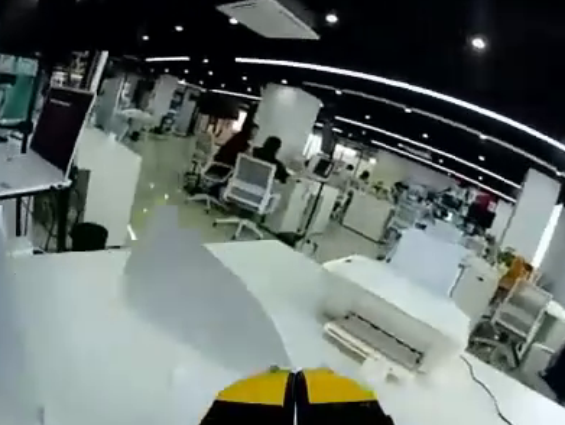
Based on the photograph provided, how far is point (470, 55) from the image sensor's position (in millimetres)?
2470

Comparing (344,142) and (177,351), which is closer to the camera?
(177,351)

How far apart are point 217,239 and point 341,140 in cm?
340.4

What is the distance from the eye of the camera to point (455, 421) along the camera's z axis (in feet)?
1.561

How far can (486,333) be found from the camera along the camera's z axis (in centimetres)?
273.1

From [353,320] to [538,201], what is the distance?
541.1cm

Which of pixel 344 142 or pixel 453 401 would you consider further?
pixel 344 142

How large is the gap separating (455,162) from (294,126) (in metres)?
3.121

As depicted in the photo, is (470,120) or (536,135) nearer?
(536,135)

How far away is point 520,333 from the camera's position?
2125 millimetres

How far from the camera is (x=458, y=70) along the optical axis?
289.6cm

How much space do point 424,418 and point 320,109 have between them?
5694mm

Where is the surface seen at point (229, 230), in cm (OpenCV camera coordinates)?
(-62.2, 20.7, 350.4)

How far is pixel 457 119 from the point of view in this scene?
445.7 cm

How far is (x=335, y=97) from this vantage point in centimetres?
546.6

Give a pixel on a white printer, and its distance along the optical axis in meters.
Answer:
[395,317], 0.680 meters

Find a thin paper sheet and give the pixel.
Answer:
(191, 301)

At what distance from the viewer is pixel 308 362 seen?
584 millimetres

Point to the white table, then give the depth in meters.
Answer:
(107,357), 0.398 meters

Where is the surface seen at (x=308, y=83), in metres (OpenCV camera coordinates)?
(0.470, -2.445, 5.367)
